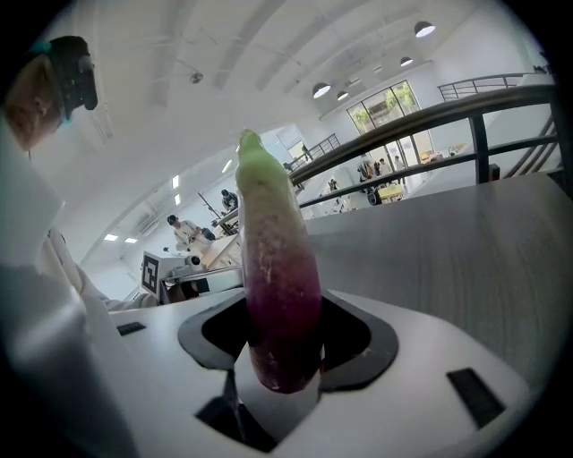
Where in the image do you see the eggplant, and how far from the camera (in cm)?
[277,294], 7.3 cm

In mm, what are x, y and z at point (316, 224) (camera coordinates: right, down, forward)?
(149, 4, 707)

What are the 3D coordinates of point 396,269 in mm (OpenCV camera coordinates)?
(278, 120, 285)

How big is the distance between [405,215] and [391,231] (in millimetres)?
88

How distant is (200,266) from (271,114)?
467.3 cm

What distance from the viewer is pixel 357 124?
16.783 feet

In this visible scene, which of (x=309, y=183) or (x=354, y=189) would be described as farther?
(x=309, y=183)

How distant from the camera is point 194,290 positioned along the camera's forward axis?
0.519ft

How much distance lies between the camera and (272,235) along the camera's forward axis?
0.265 feet

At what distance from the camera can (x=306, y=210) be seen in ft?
13.893

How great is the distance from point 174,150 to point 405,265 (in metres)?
3.135

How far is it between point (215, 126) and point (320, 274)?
3397 mm

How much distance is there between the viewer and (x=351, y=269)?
1.238 ft

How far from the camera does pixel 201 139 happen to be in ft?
7.163

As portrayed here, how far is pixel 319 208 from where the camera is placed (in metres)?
4.656

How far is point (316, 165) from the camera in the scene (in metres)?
0.691

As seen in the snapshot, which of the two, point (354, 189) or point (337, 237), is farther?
point (354, 189)

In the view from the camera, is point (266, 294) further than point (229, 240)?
No
